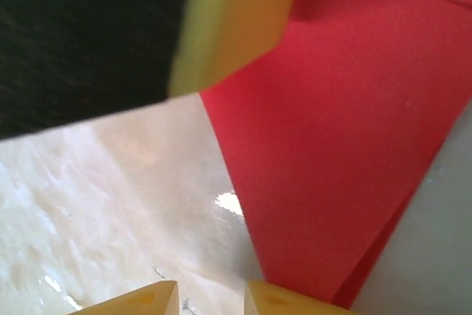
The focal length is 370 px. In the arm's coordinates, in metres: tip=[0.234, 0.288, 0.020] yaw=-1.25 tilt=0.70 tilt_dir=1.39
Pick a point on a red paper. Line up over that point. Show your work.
Red paper: at (333, 125)
Where the gripper would land: (238, 280)
Error right in the image ≈ 0.026 m
Error up in the image ≈ 0.044 m
Image right, in the arm's axes = (cos(yaw), sin(yaw)) = (cos(-1.25), sin(-1.25)) = (0.315, -0.949)
Image up, in the arm's axes = (-sin(yaw), cos(yaw)) = (0.949, 0.315)
Move = error right × image right + error up × image up = 0.026 × (0.315, -0.949) + 0.044 × (0.949, 0.315) = (0.050, -0.011) m
Goal = tip + move = (0.234, 0.288) + (0.050, -0.011) = (0.284, 0.277) m
Distance to move = √(0.050² + (-0.011)²) = 0.051 m
Lined up before moving (within 0.02 m)? 0.051 ≥ 0.02, so no
